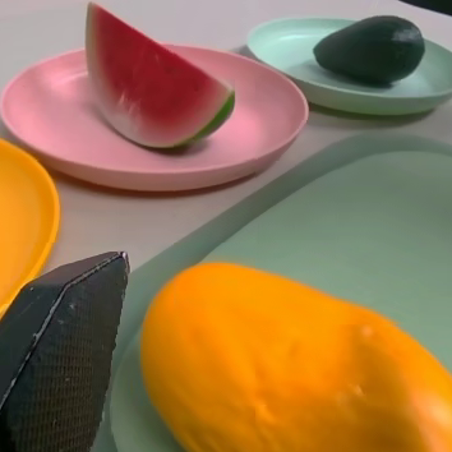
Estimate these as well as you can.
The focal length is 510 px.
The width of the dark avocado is 7.6cm.
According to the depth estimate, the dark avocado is 38.5cm from the camera.
